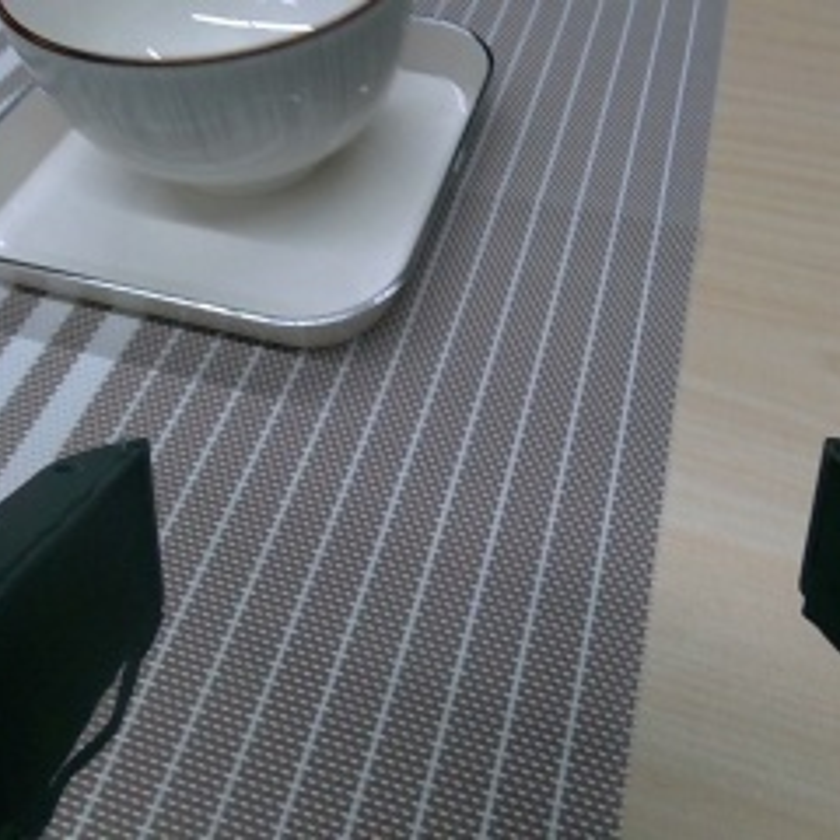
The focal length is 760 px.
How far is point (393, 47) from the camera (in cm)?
20.7
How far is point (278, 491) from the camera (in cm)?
19.0
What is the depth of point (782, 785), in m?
0.15
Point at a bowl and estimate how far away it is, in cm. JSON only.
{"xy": [218, 92], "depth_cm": 18.2}
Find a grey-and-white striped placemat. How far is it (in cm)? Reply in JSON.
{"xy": [407, 474], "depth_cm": 19.2}
